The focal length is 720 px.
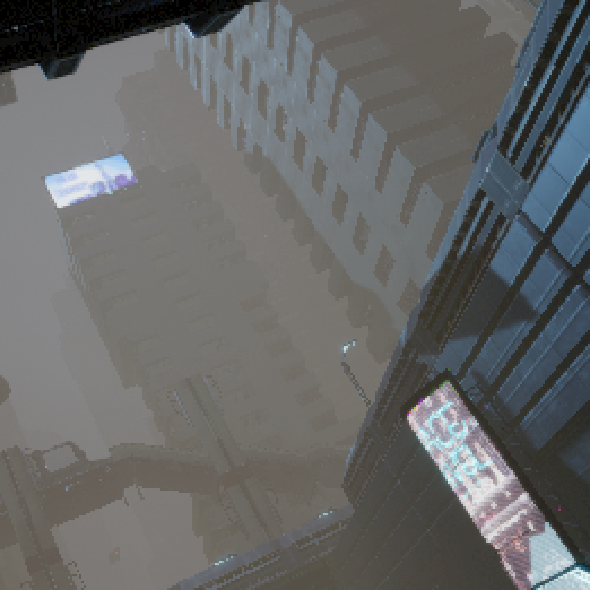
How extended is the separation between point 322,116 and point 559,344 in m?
38.7

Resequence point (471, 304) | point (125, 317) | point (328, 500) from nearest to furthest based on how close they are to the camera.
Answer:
point (471, 304), point (328, 500), point (125, 317)

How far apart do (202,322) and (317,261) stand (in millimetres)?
18973

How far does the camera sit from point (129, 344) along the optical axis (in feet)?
236

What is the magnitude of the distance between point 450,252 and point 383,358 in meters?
37.7

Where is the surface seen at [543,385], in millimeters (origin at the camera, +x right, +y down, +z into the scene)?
(5294, 2054, 16129)

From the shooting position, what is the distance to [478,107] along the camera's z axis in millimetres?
48901

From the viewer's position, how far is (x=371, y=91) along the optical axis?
47.5 m

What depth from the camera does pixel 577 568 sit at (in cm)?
826

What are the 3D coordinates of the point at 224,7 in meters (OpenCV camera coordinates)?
(-0.57, -2.16, 5.97)

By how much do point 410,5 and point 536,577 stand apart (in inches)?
1691

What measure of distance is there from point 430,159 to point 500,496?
2832 cm

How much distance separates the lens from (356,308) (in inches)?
2214

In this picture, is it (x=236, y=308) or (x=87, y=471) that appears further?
(x=236, y=308)

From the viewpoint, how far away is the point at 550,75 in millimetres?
14098

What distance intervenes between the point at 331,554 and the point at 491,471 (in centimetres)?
1724

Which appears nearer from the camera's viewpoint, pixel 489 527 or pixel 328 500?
pixel 489 527

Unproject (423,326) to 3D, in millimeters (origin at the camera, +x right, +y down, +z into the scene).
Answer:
(3460, 995, 20425)

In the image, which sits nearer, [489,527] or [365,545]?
[489,527]

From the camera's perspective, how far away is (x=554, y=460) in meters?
16.8

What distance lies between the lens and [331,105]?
165ft

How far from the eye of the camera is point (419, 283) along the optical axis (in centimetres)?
4756

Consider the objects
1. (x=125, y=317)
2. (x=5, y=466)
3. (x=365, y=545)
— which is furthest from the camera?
(x=125, y=317)
